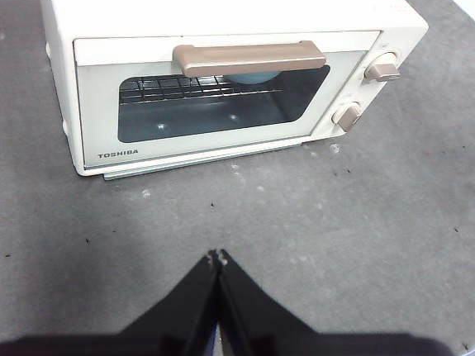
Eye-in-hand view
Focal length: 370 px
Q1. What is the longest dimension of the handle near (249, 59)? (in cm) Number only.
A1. 13.6

